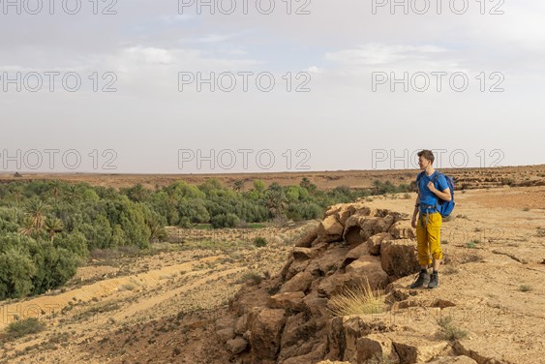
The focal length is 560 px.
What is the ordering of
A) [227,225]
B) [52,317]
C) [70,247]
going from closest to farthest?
[52,317], [70,247], [227,225]

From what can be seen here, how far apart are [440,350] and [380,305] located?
1.97 metres

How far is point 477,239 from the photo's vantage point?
10.4 meters

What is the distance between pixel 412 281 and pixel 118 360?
837 cm

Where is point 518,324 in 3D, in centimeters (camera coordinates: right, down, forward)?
(266, 154, 603)

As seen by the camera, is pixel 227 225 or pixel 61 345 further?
pixel 227 225

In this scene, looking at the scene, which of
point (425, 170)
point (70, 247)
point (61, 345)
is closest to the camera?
point (425, 170)

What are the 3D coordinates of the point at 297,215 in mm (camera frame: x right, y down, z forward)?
(2765, 3673, 61473)

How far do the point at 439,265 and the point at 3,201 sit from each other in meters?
61.8

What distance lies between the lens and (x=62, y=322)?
72.7 ft

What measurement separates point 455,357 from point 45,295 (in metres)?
26.3

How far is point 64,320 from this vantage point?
22.3 metres

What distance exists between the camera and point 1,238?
33.4 metres

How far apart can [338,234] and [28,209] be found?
3736 centimetres

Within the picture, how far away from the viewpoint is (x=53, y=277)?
31.9 metres

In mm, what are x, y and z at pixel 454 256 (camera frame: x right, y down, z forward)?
(2973, 1211, 9138)

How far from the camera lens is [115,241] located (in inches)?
1776

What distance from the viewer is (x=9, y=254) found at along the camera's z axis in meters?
30.0

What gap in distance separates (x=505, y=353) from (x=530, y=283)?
285 centimetres

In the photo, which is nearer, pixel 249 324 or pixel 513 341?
pixel 513 341

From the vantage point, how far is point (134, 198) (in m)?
69.4

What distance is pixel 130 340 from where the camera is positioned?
14.9 meters

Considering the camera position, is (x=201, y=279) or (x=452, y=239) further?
(x=201, y=279)
